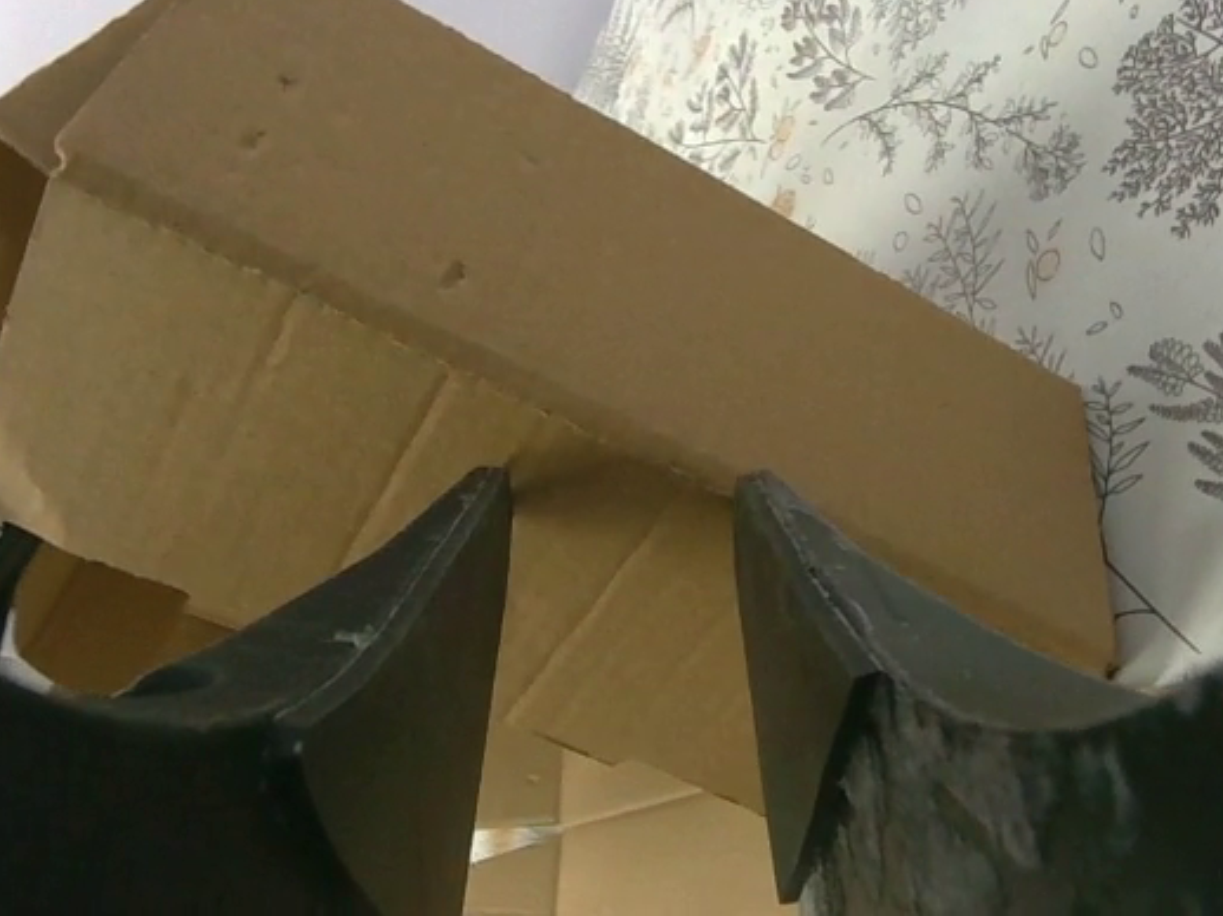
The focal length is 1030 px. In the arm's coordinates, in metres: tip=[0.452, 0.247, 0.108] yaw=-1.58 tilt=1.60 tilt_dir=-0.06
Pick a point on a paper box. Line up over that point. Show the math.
Paper box: pixel (362, 277)
Going straight down, the gripper lands at: (620, 486)
Error right in the picture: about 0.014 m (measured in the arm's xy plane; from this camera angle, the point appears left of the landing spot)
Error up in the picture: about 0.010 m
Picture right, in the arm's axes = (cos(yaw), sin(yaw)) = (cos(-1.58), sin(-1.58)) = (-0.009, -1.000)
Picture up, in the arm's axes = (-sin(yaw), cos(yaw)) = (1.000, -0.009)
Move = error right * picture right + error up * picture up = 0.014 * (-0.009, -1.000) + 0.010 * (1.000, -0.009) = (0.010, -0.014) m
Goal = tip + move = (0.452, 0.247) + (0.010, -0.014) = (0.462, 0.233) m
Distance to move = sqrt(0.010^2 + (-0.014)^2) = 0.017 m
Lined up before the move (within 0.02 m)? 0.017 < 0.02, so yes
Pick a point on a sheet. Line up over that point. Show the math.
Sheet: pixel (1148, 48)
Going straight down, the gripper lands at: (620, 486)
Error right in the picture: about 0.059 m
Error up in the picture: about 0.114 m
Picture right, in the arm's axes = (cos(yaw), sin(yaw)) = (cos(-1.58), sin(-1.58)) = (-0.009, -1.000)
Picture up, in the arm's axes = (-sin(yaw), cos(yaw)) = (1.000, -0.009)
Move = error right * picture right + error up * picture up = 0.059 * (-0.009, -1.000) + 0.114 * (1.000, -0.009) = (0.113, -0.060) m
Goal = tip + move = (0.452, 0.247) + (0.113, -0.060) = (0.565, 0.187) m
Distance to move = sqrt(0.113^2 + (-0.060)^2) = 0.128 m
Lined up before the move (within 0.02 m)? 0.128 >= 0.02, so no
